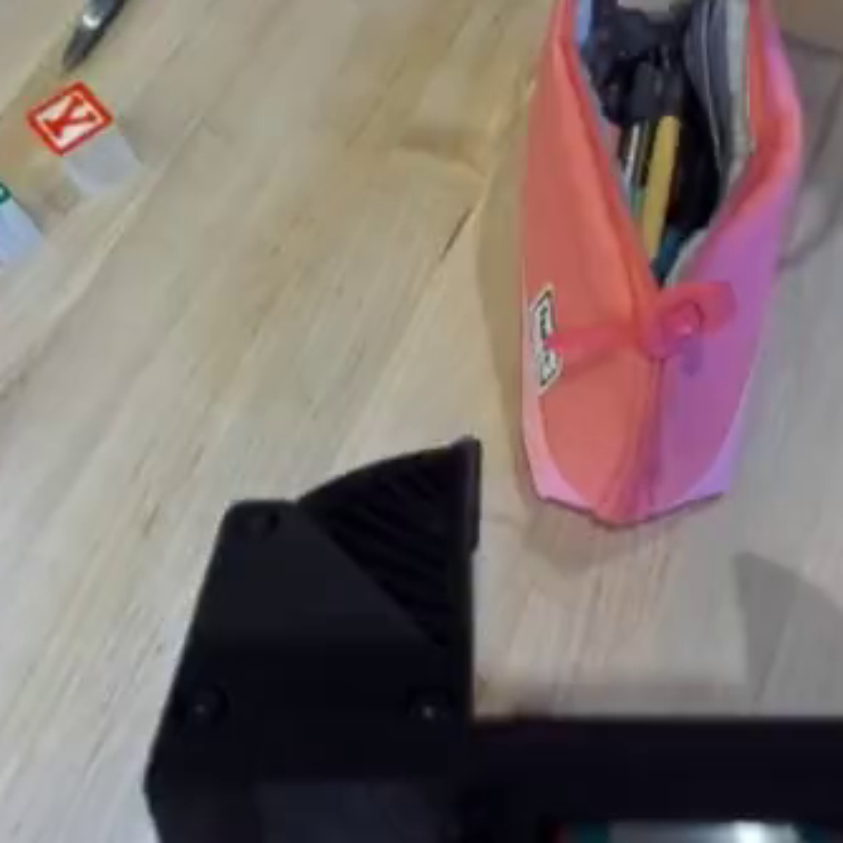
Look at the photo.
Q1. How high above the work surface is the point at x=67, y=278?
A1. 0.000 metres

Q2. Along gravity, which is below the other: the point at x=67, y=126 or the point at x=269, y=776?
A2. the point at x=67, y=126

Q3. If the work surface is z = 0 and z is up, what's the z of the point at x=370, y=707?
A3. 0.261 metres

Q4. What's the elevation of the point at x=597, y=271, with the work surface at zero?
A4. 0.087 metres

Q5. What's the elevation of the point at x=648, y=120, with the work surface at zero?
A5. 0.038 metres

